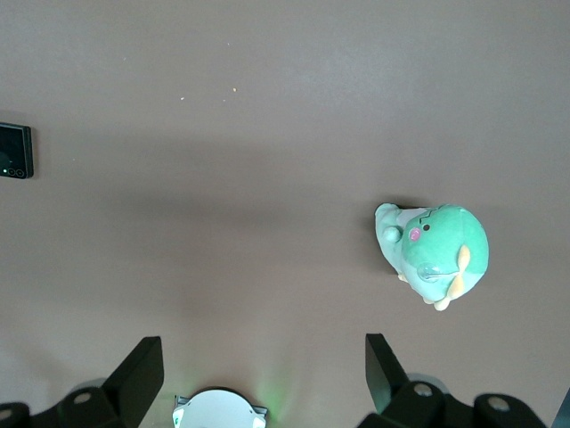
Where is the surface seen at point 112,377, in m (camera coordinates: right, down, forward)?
(-0.059, 0.055, 0.116)

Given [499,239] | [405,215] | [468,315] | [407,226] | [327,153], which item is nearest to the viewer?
[407,226]

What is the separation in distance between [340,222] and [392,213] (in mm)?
90

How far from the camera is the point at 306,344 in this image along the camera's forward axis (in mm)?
651

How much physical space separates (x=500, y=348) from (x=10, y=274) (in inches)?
36.05

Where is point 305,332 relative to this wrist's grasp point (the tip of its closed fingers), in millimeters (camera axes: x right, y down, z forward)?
(46, 158, 478)

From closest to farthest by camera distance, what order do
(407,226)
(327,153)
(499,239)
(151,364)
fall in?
(151,364) → (407,226) → (327,153) → (499,239)

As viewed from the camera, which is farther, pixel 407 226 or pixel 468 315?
pixel 468 315

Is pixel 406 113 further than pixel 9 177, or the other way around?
pixel 9 177

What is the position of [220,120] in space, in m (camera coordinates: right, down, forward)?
(-0.102, -0.145, 0.529)

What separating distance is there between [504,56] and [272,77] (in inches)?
13.20

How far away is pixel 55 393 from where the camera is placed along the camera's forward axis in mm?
704

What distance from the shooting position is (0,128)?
1.729 ft

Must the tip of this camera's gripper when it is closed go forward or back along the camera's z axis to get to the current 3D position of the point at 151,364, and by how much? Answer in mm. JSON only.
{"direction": "back", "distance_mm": 26}

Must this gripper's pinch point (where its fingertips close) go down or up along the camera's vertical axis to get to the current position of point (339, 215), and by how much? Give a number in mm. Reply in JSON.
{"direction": "up", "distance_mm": 60}

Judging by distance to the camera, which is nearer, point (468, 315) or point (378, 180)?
point (378, 180)

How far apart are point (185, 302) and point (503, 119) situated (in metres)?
0.607

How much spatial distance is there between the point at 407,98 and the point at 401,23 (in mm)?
102

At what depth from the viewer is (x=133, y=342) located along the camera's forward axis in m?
0.661

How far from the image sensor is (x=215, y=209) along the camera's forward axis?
0.573 meters

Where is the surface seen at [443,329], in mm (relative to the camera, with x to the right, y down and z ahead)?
(290, 211, 633)

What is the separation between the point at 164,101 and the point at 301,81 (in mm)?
210

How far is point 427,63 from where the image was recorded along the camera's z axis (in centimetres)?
49.7

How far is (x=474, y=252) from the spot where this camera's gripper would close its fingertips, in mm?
329

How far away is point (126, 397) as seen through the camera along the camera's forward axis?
0.117 meters

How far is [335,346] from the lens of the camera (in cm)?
65.0

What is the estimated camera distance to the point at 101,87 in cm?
51.8
